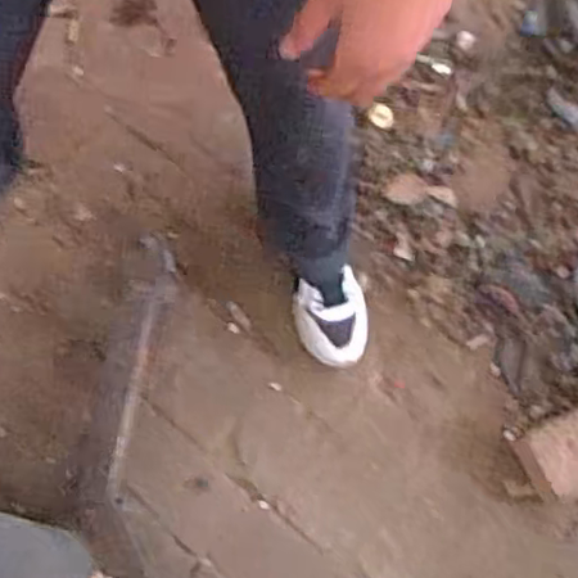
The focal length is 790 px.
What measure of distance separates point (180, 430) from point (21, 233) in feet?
1.299

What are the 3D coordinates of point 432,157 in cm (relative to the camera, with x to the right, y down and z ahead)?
(22.0, -20.0, 130.5)

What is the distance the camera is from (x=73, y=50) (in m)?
1.308

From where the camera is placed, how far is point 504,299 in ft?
4.106

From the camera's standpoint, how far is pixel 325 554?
3.634 feet

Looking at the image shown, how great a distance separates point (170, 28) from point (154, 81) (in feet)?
0.294

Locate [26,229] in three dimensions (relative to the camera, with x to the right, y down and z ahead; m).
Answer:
(-0.407, -0.092, 1.225)

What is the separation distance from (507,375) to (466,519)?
0.226 meters

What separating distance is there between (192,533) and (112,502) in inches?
5.69

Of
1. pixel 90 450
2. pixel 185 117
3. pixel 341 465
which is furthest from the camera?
pixel 185 117

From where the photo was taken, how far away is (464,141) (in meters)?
1.316

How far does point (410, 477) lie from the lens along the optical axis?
3.812 ft

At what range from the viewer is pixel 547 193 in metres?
1.311

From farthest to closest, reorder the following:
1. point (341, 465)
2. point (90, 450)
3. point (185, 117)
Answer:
point (185, 117) > point (341, 465) > point (90, 450)

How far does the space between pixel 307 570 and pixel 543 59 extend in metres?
0.895

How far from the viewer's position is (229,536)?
1104 millimetres

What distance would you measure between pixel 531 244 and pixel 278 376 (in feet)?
1.446

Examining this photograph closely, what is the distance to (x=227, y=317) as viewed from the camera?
1201mm

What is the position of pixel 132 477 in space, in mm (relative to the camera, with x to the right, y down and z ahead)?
(-224, 270, 1107)

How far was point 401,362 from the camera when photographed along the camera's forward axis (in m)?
1.218

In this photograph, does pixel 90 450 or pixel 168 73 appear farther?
pixel 168 73

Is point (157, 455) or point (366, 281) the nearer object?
point (157, 455)
